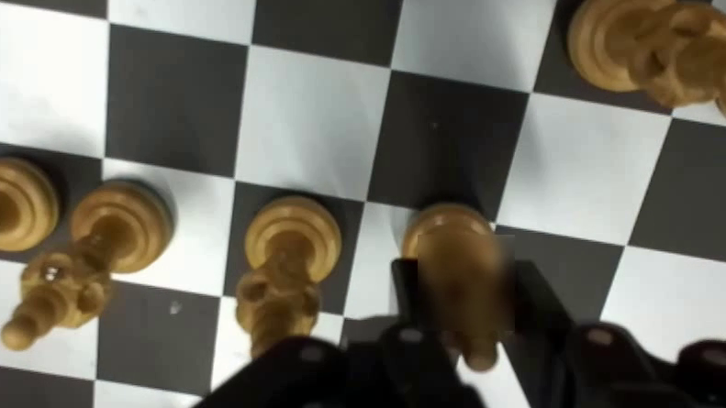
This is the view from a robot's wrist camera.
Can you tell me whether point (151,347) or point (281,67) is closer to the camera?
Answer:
point (281,67)
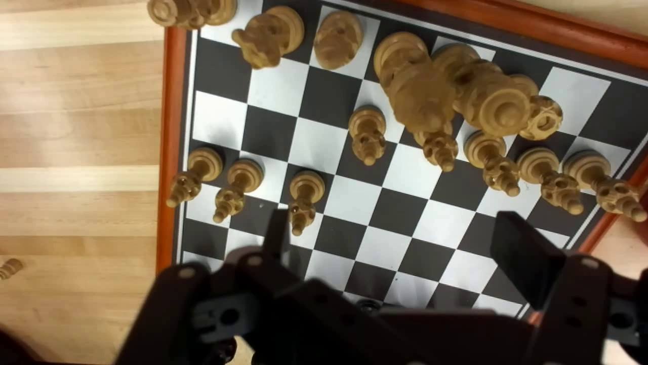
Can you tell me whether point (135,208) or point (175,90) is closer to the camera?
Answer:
point (175,90)
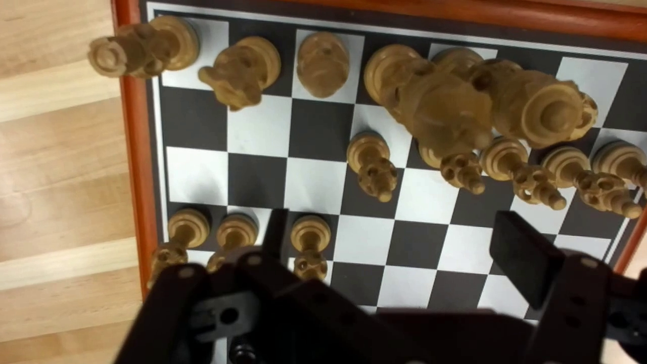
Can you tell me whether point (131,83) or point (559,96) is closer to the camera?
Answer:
point (559,96)
